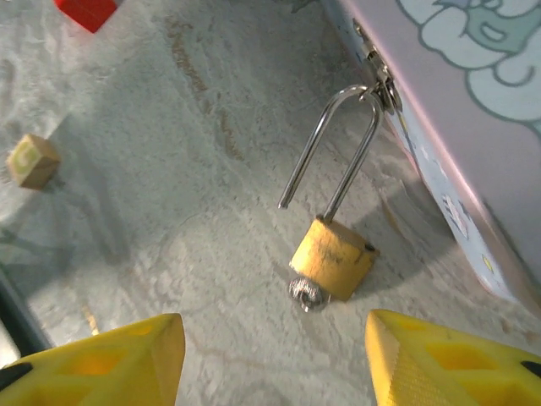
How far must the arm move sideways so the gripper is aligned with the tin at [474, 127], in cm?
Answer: Right by 4.3 centimetres.
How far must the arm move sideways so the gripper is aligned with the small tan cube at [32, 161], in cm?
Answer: Left by 17.0 centimetres.
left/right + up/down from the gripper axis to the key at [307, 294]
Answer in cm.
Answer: Right by 1.6 centimetres and down by 3.2 centimetres.
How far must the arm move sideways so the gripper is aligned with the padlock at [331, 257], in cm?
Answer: Right by 2.4 centimetres.
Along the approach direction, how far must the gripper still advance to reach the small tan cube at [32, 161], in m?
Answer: 0.154 metres.
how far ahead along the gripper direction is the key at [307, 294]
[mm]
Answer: 51 millimetres.
